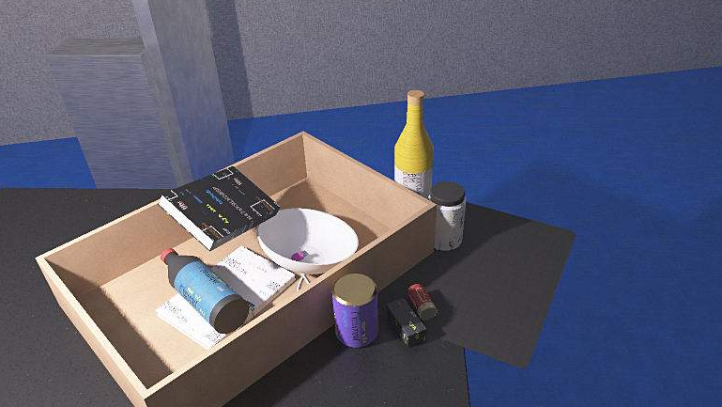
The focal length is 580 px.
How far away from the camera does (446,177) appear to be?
2919mm

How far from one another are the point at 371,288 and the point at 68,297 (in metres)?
0.488

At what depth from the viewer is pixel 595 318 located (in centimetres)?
215.2

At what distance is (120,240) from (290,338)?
0.404 m

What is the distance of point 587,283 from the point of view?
2297 millimetres

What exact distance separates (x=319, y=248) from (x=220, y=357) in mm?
372

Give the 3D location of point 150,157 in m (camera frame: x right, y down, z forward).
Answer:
(-0.804, -0.176, 2.225)

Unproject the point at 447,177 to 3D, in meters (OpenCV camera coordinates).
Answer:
(0.436, -0.132, 2.919)

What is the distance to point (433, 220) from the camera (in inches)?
43.77

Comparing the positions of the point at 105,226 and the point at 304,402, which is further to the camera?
the point at 105,226

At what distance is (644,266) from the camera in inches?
93.01

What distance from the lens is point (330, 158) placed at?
127.9 cm

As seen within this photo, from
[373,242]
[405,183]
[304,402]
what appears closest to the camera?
[304,402]

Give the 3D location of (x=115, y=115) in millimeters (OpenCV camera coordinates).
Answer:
(-892, -321, 2121)

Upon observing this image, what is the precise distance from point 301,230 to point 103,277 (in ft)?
1.279

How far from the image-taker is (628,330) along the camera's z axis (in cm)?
210.1

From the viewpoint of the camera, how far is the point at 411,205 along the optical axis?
1.136 metres

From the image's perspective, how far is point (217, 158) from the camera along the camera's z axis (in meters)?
2.671

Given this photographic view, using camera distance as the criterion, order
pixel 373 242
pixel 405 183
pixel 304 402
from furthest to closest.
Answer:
pixel 405 183 > pixel 373 242 > pixel 304 402

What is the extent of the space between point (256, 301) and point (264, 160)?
0.351m

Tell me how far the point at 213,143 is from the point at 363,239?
5.260ft

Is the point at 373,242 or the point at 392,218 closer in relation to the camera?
the point at 373,242
